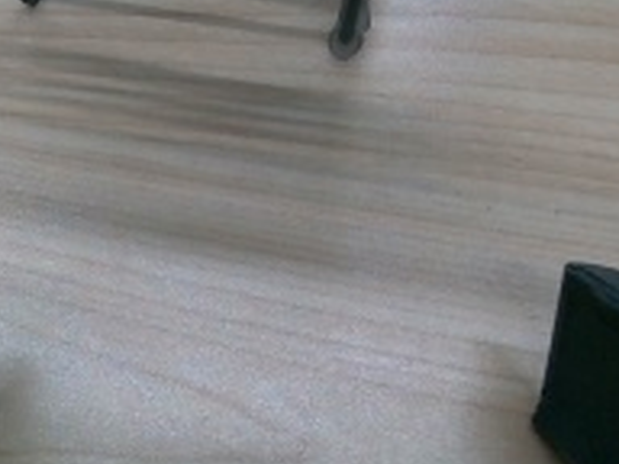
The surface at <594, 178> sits 13.0 centimetres from the camera.
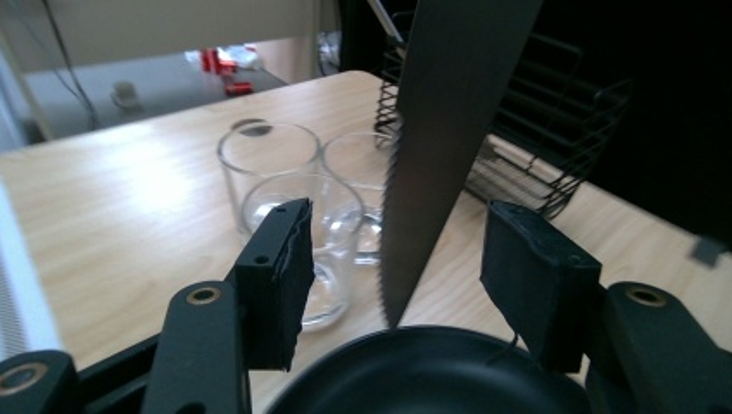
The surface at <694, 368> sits 5.1 centimetres from the camera.
